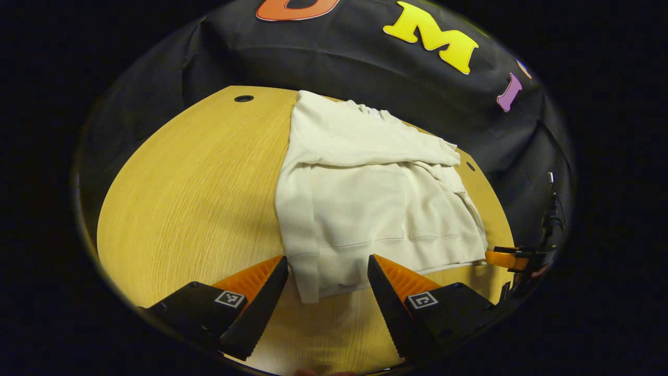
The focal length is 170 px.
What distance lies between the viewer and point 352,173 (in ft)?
0.738

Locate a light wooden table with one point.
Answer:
(188, 177)

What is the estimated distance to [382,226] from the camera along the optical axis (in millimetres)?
178

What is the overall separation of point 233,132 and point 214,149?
55mm

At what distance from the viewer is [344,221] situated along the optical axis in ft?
0.560

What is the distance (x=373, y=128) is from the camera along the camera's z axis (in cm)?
33.0

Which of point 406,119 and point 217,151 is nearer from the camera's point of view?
point 217,151

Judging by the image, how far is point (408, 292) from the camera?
7.9 centimetres

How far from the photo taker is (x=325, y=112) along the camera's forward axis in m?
0.292

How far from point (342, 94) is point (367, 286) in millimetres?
550

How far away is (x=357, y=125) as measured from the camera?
0.314 meters

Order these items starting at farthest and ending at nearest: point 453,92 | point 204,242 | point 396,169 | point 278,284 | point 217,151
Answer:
point 453,92
point 396,169
point 217,151
point 204,242
point 278,284

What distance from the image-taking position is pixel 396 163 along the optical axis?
0.278 metres

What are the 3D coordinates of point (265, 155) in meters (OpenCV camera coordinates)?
(-0.097, -0.059, 0.220)

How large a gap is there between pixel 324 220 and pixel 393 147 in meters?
0.221

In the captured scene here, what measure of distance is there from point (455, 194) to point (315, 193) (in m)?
0.277

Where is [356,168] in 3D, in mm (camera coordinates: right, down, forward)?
(33, -37, 234)

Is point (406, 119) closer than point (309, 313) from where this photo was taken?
No
